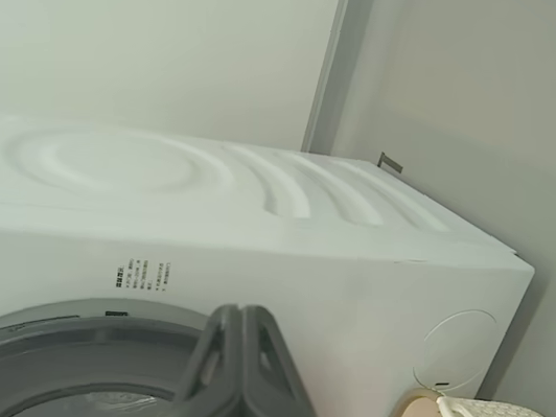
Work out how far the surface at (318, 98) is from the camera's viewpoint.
About 945 mm.
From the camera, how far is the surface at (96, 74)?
About 837 mm.
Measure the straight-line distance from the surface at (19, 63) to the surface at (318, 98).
About 496 mm.
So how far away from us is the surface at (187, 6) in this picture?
About 850 mm.
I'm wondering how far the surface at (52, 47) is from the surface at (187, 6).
About 222 mm.
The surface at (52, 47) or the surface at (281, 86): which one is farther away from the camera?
The surface at (281, 86).
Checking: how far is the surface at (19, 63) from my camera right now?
About 798 mm.
